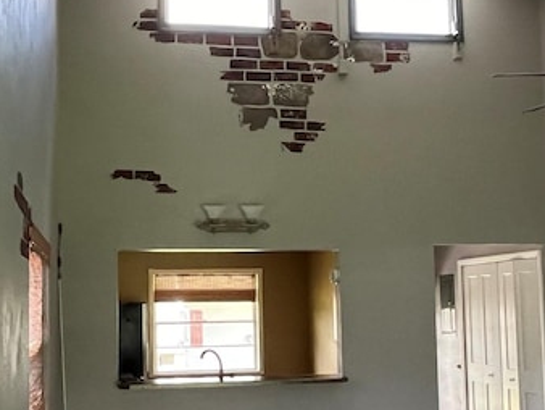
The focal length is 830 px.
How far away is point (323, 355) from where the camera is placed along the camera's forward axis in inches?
301

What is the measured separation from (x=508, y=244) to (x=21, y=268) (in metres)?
4.41

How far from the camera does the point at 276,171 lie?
6213 millimetres

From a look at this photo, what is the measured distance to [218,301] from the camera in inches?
310

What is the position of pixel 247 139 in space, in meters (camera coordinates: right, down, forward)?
(-0.19, -0.49, 6.19)

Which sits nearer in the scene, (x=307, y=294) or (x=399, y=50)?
(x=399, y=50)

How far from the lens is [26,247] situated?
3423 mm

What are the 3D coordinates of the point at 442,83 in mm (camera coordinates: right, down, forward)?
(1324, -948, 6587)

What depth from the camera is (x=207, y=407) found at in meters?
5.97

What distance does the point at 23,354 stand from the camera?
328 cm

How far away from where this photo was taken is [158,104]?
6060 millimetres

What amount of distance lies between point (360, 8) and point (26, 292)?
4.00 m

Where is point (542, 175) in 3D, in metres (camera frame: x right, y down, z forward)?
(2.13, -0.23, 6.68)

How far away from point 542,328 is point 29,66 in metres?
4.74

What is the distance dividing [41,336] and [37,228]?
775 millimetres

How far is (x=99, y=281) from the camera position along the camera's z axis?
588 centimetres

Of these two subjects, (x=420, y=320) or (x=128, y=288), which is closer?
(x=420, y=320)

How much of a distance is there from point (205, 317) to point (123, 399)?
2.04m

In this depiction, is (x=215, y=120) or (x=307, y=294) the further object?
(x=307, y=294)

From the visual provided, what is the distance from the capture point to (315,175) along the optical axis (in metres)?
6.28

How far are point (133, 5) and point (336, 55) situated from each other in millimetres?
1579
